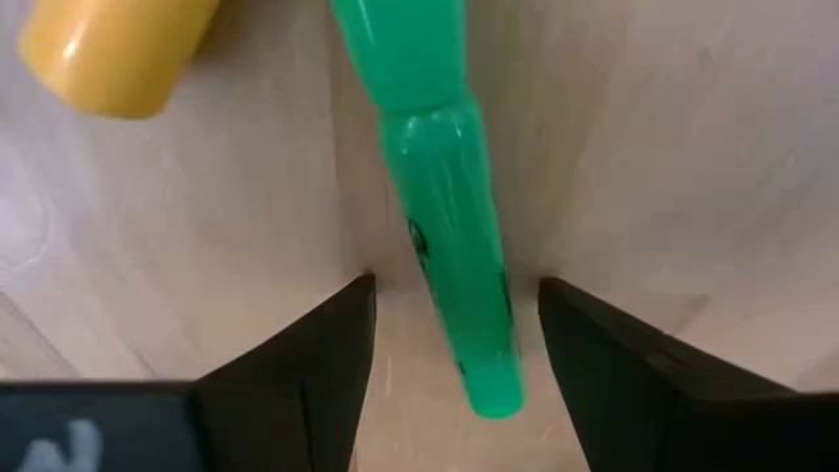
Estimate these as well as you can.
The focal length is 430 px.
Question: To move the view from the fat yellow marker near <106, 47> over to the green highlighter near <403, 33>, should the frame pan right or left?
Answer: Right.

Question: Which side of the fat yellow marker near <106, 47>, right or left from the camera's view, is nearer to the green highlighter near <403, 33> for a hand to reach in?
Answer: Right.

